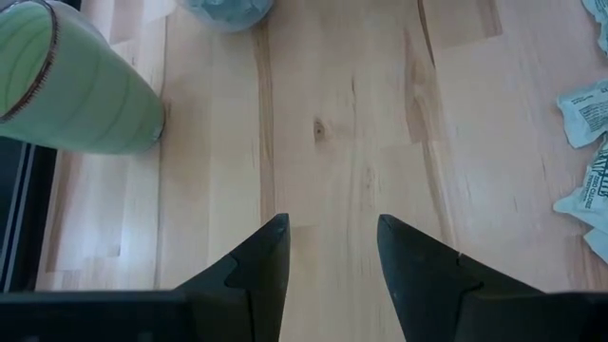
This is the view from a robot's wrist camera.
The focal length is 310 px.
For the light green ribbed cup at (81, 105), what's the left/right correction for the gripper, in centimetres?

left by 15.4

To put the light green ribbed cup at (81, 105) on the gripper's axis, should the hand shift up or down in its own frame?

up

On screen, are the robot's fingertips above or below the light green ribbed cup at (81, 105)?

below

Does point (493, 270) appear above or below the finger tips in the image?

below

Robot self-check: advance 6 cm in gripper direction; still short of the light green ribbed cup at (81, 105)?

yes

